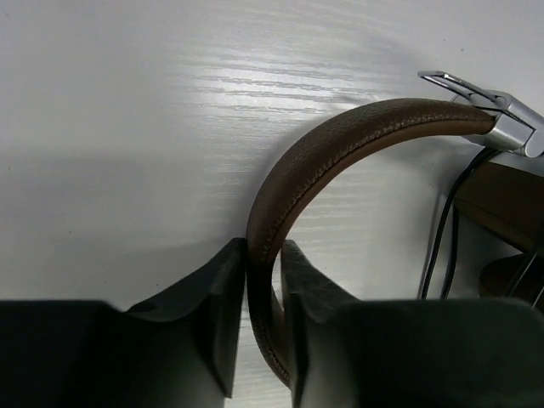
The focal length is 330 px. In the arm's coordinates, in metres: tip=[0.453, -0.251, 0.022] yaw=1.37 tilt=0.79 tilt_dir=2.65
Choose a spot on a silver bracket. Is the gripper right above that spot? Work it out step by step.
Silver bracket: pixel (516, 133)
Spot straight below the gripper: (261, 244)
Offset right in the picture ≈ 0.092 m
Offset up in the picture ≈ 0.047 m
Picture right, in the arm's axes = (cos(yaw), sin(yaw)) = (cos(1.37), sin(1.37)) = (0.199, 0.980)
Picture up, in the arm's axes = (-sin(yaw), cos(yaw)) = (-0.980, 0.199)
Move = offset right × picture right + offset up × picture up = 0.092 × (0.199, 0.980) + 0.047 × (-0.980, 0.199) = (-0.028, 0.100) m
New position = tip + move = (0.453, -0.251) + (-0.028, 0.100) = (0.425, -0.151) m
Length of the move = √((-0.028)² + 0.100²) = 0.104 m
Lined up (within 0.02 m)? 0.104 ≥ 0.02, so no
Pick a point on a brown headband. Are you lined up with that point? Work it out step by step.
Brown headband: pixel (371, 127)
Spot straight below the gripper: (261, 244)
Offset right in the picture ≈ 0.032 m
Offset up in the picture ≈ 0.048 m
Picture right, in the arm's axes = (cos(yaw), sin(yaw)) = (cos(1.37), sin(1.37)) = (0.199, 0.980)
Picture up, in the arm's axes = (-sin(yaw), cos(yaw)) = (-0.980, 0.199)
Move = offset right × picture right + offset up × picture up = 0.032 × (0.199, 0.980) + 0.048 × (-0.980, 0.199) = (-0.041, 0.041) m
New position = tip + move = (0.453, -0.251) + (-0.041, 0.041) = (0.412, -0.210) m
Length of the move = √((-0.041)² + 0.041²) = 0.058 m
Lined up (within 0.02 m)? 0.058 ≥ 0.02, so no
